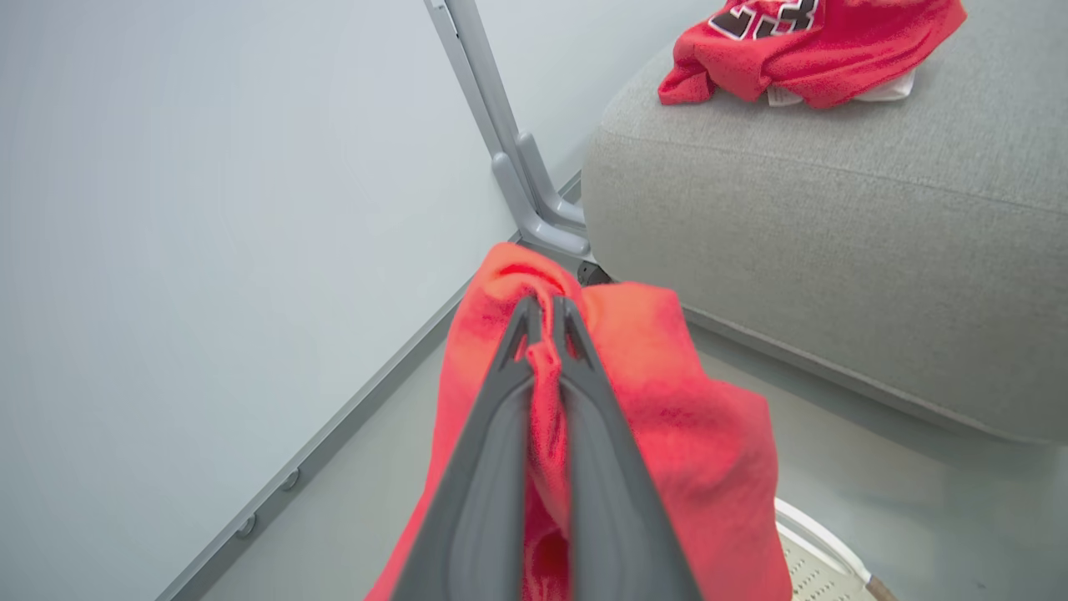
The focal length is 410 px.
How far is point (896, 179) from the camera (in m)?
0.295
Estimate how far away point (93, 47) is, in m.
0.314
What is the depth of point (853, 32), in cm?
31.1
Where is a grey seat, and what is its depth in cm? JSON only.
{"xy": [851, 228], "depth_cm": 31.8}
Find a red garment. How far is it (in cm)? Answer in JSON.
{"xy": [824, 48], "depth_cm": 32.0}
